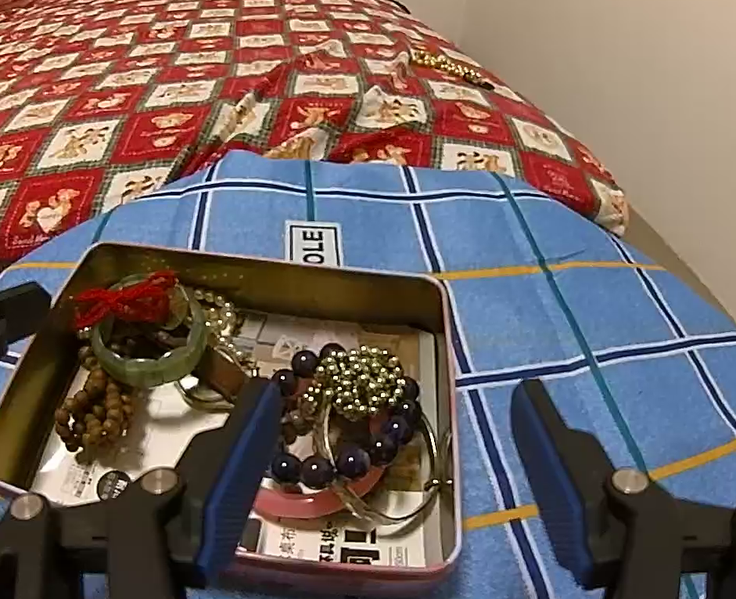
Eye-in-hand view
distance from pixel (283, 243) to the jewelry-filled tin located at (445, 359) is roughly 14 centimetres
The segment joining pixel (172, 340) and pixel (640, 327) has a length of 28 centimetres.
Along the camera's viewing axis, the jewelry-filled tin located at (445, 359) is 22 centimetres out.
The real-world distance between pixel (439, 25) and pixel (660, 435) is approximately 246 centimetres.
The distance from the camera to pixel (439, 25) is 217 centimetres.
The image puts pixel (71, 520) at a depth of 7 centimetres.
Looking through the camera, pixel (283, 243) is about 31 centimetres away.
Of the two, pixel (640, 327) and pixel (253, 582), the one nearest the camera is pixel (253, 582).
